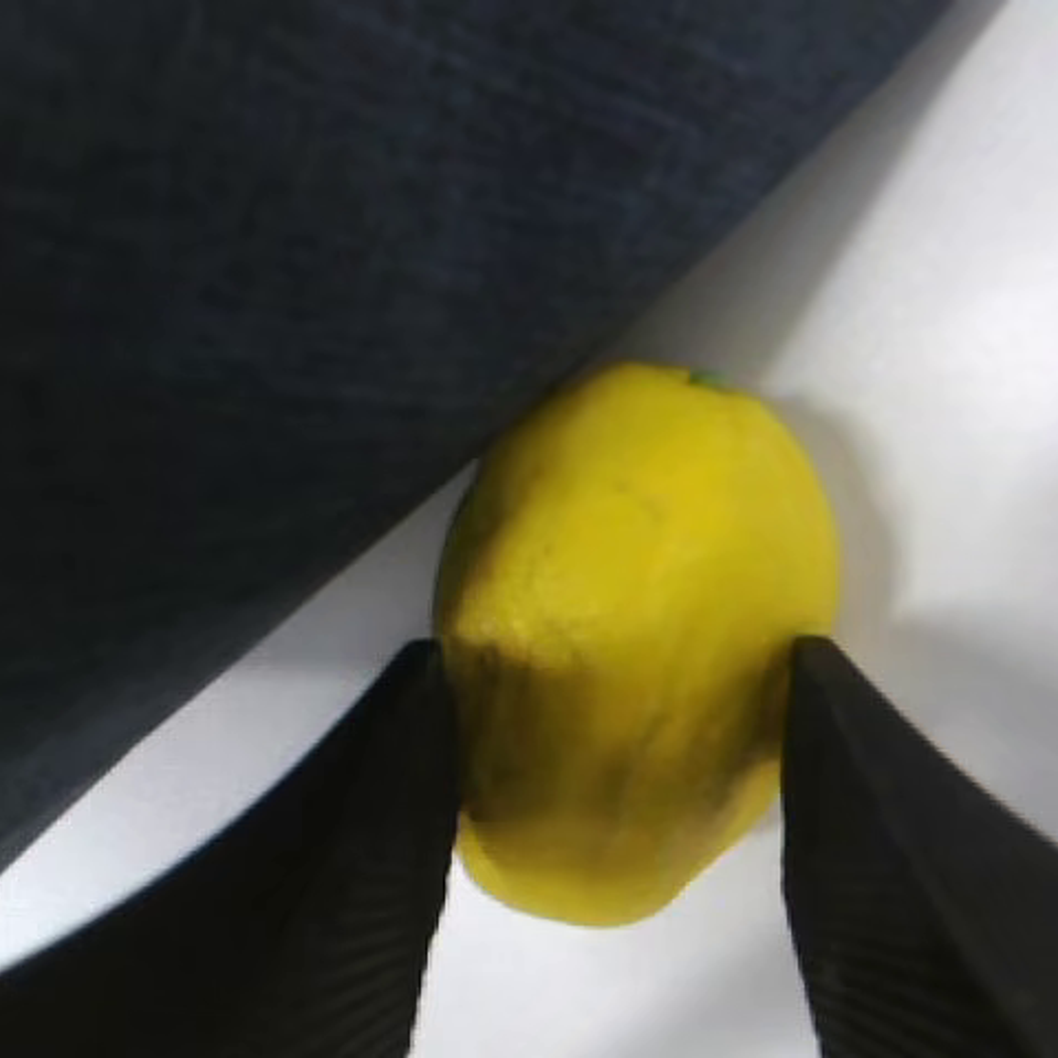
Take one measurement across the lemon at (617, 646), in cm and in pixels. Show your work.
True size ≈ 6.7 cm
Edge pixels: (529, 911), (706, 380)
Size in pixels = √((706 − 529)² + (911 − 380)²) = 560 px
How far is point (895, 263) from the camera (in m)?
0.137
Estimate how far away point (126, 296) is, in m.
0.071
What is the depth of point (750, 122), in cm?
10.8
